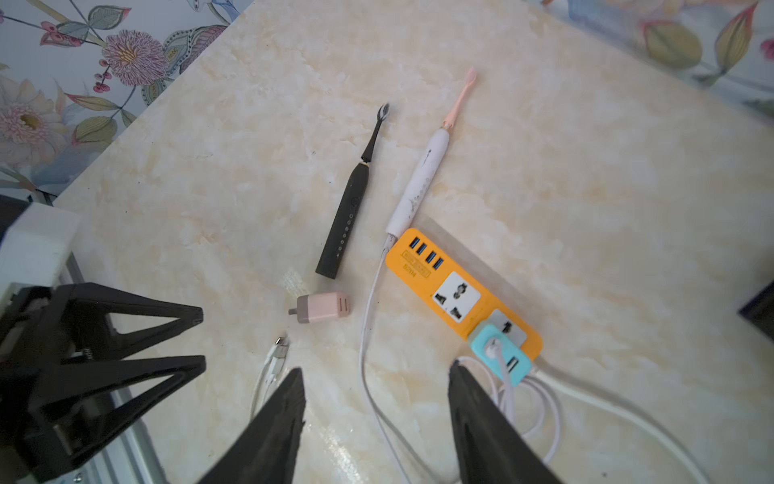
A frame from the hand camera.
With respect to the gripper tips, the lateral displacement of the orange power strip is 2.6 inches right.
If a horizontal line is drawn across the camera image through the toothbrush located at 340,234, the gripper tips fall below it.
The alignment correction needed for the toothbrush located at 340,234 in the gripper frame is 1.8 inches left and 2.1 inches down.
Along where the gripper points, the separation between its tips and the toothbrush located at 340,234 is 8.5 inches.
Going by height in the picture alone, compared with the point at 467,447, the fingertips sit higher.
